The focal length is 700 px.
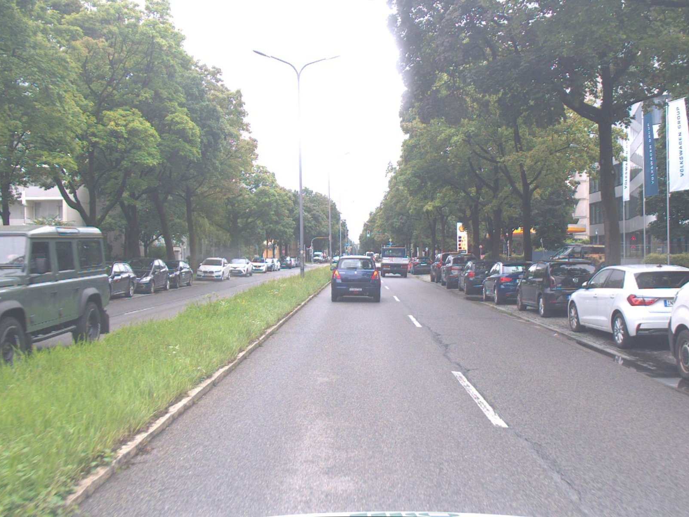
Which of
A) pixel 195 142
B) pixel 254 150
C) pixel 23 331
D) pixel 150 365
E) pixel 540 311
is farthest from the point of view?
pixel 254 150

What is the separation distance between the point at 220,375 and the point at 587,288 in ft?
28.6

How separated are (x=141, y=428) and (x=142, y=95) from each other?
1202 inches

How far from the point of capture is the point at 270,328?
1373 centimetres

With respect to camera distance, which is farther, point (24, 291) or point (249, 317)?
point (249, 317)

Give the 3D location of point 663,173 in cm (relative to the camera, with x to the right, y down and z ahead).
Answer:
(2098, -530, 4500)

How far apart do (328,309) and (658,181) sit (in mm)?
33744

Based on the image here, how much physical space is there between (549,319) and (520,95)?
19.2 feet

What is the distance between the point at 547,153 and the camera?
26231 mm

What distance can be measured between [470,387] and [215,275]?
4236 cm

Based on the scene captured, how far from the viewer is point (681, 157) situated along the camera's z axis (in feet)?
129

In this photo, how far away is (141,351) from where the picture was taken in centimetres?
871

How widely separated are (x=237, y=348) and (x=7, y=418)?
5.03 m

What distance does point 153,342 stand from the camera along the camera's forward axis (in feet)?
30.4

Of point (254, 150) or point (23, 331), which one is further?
point (254, 150)

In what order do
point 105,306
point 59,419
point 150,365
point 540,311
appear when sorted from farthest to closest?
point 540,311 > point 105,306 > point 150,365 > point 59,419

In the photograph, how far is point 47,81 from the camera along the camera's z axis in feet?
64.8

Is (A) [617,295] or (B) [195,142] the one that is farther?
(B) [195,142]

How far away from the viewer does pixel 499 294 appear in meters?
23.1

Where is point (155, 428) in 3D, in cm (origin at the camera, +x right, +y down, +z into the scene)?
(-159, 136, 592)

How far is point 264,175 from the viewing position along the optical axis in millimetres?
73563

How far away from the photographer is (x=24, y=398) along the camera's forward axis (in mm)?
5616

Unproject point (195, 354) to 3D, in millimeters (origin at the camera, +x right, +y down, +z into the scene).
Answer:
(-1760, 1083, 8300)
